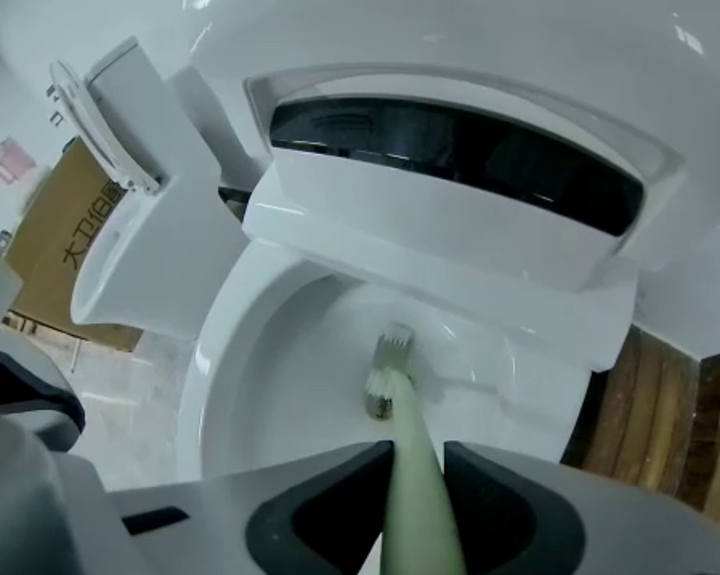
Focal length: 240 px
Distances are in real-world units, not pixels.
From point (x=384, y=215), how far is point (x=411, y=261)?
=> roughly 0.04 m
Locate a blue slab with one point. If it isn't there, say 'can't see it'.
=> can't see it
Check whether the distance from the camera to point (x=382, y=321) exceeds 0.1 m. (yes/no)
=> yes
